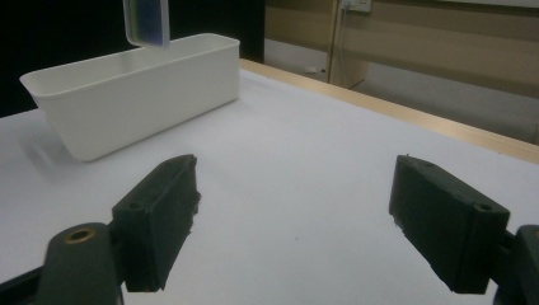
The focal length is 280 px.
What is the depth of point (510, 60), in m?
1.221
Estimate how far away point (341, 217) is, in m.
0.271
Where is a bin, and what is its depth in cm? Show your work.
Location: (136, 89)
Opposite edges: (47, 119), (238, 76)
Size in pixels = sqrt((238 - 47)^2 + (119 - 76)^2) = 196 px
Actual size ≈ 25.9 cm
Depth = focal length * actual size / size in pixels = 280 * 25.9 / 196 = 37.0 cm
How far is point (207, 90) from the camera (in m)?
0.418
